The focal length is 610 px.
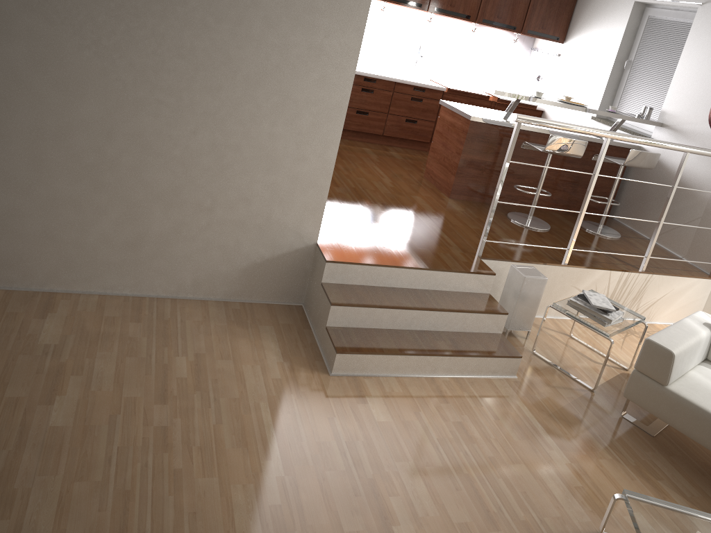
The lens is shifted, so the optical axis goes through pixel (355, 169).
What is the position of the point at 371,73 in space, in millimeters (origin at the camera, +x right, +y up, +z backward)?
(183, 1076, -6808)

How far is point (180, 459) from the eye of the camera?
2.55 meters

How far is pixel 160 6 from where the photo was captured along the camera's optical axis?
3208mm

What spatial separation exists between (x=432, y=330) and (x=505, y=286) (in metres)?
0.79

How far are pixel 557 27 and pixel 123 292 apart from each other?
579 cm

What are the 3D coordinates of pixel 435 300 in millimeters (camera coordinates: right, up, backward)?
(502, -831, -3840)

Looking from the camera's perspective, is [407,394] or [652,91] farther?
[652,91]

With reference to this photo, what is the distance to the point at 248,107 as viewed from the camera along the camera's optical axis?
11.5ft

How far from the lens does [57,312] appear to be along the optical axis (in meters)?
3.34

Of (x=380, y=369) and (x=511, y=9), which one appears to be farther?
(x=511, y=9)

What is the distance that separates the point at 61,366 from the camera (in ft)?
9.64

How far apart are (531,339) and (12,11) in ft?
12.4

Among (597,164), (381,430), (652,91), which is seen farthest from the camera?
(652,91)

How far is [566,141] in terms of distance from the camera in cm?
502

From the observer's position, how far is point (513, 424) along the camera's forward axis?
3.30m

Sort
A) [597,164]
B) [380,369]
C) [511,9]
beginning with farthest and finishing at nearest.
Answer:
[511,9] > [597,164] > [380,369]

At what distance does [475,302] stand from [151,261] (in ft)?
6.74

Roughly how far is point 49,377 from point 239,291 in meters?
1.25

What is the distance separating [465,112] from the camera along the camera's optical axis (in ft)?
18.0

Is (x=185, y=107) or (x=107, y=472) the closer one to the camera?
(x=107, y=472)

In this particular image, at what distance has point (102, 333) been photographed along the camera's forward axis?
3253 mm

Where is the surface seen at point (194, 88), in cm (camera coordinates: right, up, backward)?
(-90, 45, -339)

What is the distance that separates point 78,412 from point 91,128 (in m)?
1.45
